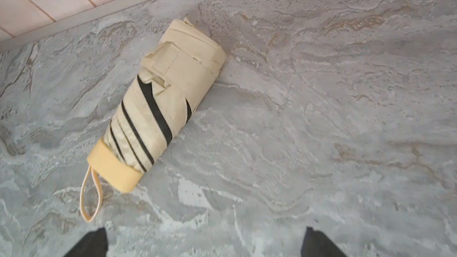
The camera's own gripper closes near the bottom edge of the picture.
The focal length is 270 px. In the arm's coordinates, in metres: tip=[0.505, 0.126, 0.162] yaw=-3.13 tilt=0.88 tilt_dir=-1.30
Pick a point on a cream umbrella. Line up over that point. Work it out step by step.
Cream umbrella: pixel (159, 106)
Going straight down, the gripper lands at: (258, 223)
Offset right in the image: about -0.077 m
Offset up in the image: about 0.089 m
Image right, in the arm's axes = (cos(yaw), sin(yaw)) = (cos(-3.13), sin(-3.13)) = (-1.000, -0.012)
Image up, in the arm's axes = (-sin(yaw), cos(yaw)) = (0.012, -1.000)
Move = offset right * image right + offset up * image up = -0.077 * (-1.000, -0.012) + 0.089 * (0.012, -1.000) = (0.078, -0.088) m
New position = tip + move = (0.505, 0.126) + (0.078, -0.088) = (0.583, 0.038) m
Length of the move = sqrt(0.078^2 + (-0.088)^2) = 0.118 m
Already lined up (within 0.02 m)? 0.118 >= 0.02, so no
